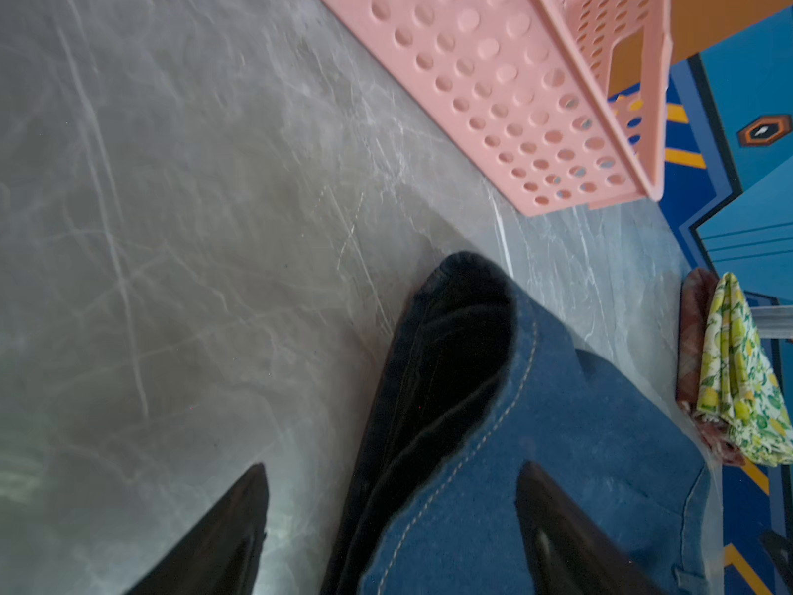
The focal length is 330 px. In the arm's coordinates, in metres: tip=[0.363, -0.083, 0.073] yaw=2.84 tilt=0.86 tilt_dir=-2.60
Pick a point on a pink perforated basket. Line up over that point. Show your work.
Pink perforated basket: pixel (501, 67)
Where the gripper would land: (304, 437)
Offset right in the image: about 0.066 m
Offset up in the image: about 0.157 m
Image right, in the arm's axes = (cos(yaw), sin(yaw)) = (cos(2.84), sin(2.84)) = (-0.955, 0.297)
Image up, in the arm's axes = (-sin(yaw), cos(yaw)) = (-0.297, -0.955)
Move = offset right * image right + offset up * image up = 0.066 * (-0.955, 0.297) + 0.157 * (-0.297, -0.955) = (-0.110, -0.130) m
New position = tip + move = (0.363, -0.083) + (-0.110, -0.130) = (0.253, -0.213) m
Length of the move = sqrt((-0.110)^2 + (-0.130)^2) = 0.170 m
Lined up before moving (within 0.02 m)? 0.170 >= 0.02, so no
